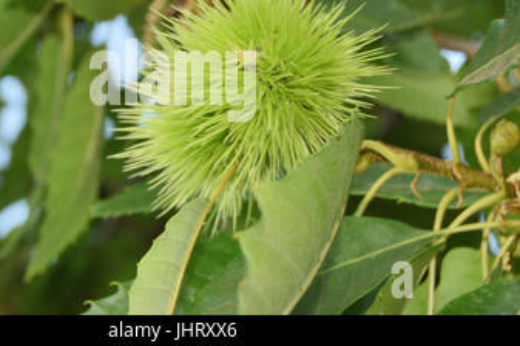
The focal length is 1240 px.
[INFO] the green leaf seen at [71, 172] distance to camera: 45.0 centimetres.
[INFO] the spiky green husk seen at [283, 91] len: 7.3 centimetres.
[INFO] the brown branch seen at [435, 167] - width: 0.4 centimetres.
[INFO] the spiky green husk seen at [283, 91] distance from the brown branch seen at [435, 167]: 5.1 centimetres.
